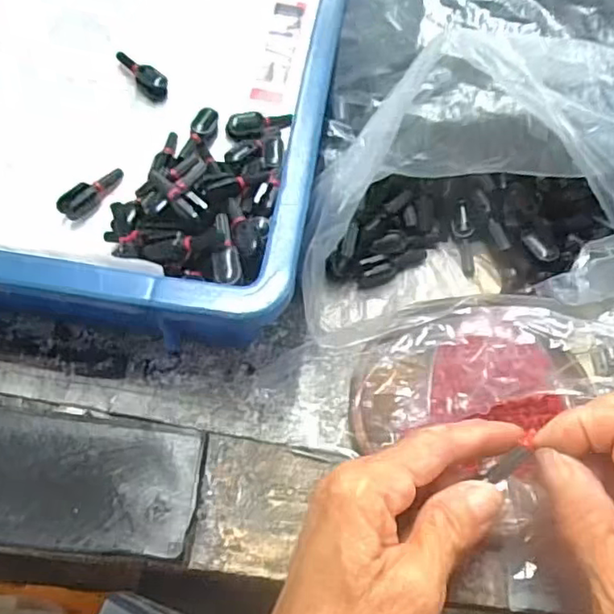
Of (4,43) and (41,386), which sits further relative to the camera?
(4,43)

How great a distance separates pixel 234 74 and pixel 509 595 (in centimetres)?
33.6

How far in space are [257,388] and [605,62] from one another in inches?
8.85

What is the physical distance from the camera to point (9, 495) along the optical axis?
26.8cm

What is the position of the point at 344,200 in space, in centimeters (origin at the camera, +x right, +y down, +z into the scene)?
(1.7, -4.8, 27.2)

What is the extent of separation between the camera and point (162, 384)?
1.000 feet

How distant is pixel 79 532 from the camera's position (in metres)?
0.261

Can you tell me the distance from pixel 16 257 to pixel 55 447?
0.293ft

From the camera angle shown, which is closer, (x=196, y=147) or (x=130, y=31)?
(x=196, y=147)

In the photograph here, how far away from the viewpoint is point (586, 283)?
29.1 cm

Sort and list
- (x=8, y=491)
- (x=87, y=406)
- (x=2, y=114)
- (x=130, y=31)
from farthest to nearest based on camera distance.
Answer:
(x=130, y=31)
(x=2, y=114)
(x=87, y=406)
(x=8, y=491)

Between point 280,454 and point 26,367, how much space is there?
13.7 centimetres

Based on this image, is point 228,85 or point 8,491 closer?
point 8,491

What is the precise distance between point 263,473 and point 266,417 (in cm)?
2.7

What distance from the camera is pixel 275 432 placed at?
295mm

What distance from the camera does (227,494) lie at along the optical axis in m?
0.283

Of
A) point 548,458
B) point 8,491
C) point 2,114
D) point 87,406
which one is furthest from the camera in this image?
point 2,114

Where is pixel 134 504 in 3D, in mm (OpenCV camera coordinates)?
(-76, 87, 268)

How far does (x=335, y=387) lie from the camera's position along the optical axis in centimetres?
30.7

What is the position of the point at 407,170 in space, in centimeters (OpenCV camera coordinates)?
(5.1, -7.0, 30.9)

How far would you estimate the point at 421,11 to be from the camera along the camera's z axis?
1.016 feet

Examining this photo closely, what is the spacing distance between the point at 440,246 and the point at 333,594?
0.211 meters

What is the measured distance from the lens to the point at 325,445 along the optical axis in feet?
0.961
